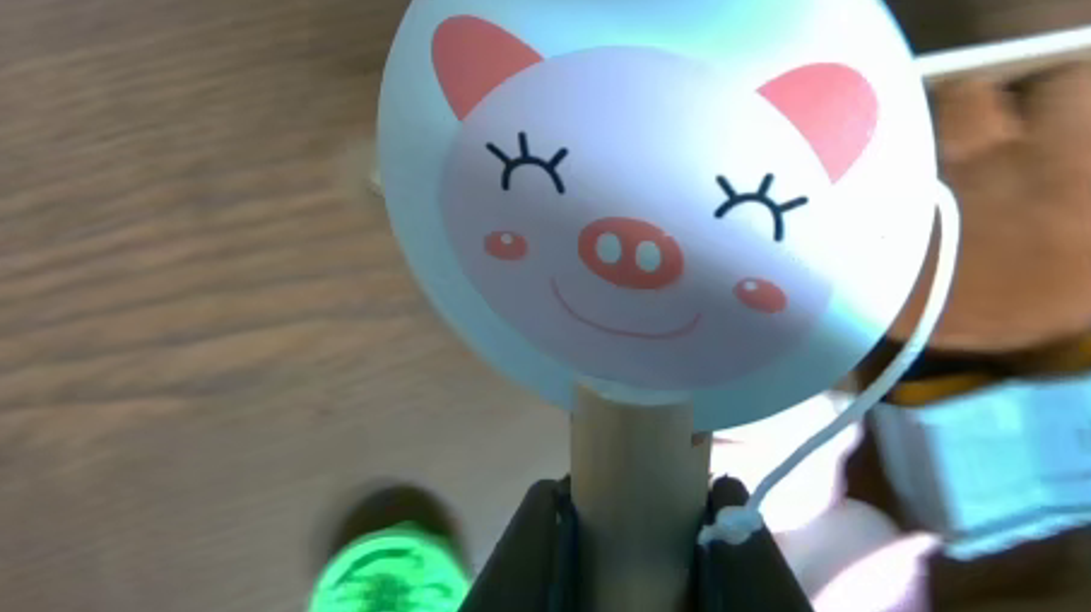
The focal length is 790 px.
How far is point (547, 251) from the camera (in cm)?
7.5
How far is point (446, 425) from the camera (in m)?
0.289
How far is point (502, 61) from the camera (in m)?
0.069
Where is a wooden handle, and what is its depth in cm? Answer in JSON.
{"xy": [641, 451], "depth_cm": 7.9}
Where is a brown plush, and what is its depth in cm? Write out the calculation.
Location: (1036, 162)
Edge pixels: (1044, 342), (1049, 72)
Span in pixels = sqrt((1049 - 1044)**2 + (342 - 72)**2) = 270 px
True span ~ 8.6 cm
Depth = focal length * true span / span in pixels = 790 * 8.6 / 270 = 25.2 cm
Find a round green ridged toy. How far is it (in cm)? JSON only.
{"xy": [393, 581], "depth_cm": 25.7}
